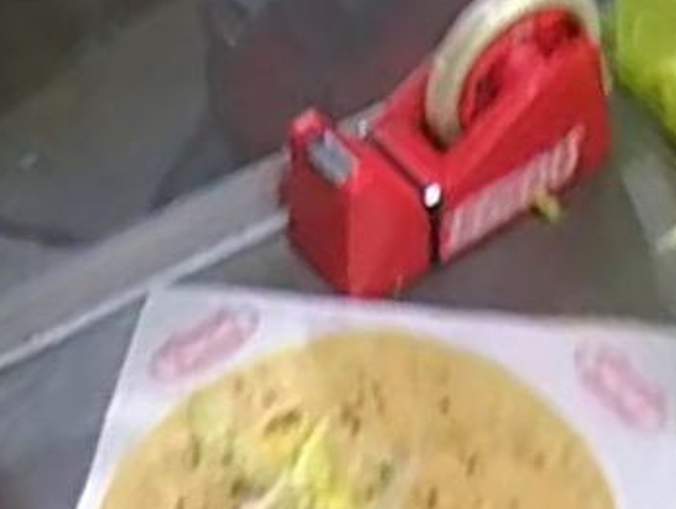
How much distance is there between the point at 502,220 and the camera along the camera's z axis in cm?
68.5

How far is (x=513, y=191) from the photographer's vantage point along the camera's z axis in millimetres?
674

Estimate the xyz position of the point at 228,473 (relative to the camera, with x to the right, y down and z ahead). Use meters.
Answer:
(-0.046, 0.093, 0.613)

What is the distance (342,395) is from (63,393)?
12.9 centimetres

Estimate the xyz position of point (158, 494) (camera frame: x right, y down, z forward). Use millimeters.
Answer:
(-75, 101, 611)

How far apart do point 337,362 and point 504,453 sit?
0.089 meters

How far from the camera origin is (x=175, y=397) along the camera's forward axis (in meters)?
0.642

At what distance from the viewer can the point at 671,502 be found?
0.588 m

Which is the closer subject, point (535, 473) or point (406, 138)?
point (535, 473)

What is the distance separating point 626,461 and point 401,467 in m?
0.097

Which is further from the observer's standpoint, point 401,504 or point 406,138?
point 406,138

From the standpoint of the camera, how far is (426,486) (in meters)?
0.599

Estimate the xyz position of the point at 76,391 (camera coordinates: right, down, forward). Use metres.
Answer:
(-0.117, 0.061, 0.655)

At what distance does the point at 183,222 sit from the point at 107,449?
0.386ft

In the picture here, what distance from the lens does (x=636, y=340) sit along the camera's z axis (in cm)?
63.5

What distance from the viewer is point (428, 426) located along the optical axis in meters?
0.619

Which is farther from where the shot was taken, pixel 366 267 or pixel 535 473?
pixel 366 267

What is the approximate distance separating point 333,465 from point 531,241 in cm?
15.9

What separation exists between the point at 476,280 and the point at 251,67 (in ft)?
0.527

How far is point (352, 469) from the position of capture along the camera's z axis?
611mm

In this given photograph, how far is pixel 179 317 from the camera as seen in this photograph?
0.668m
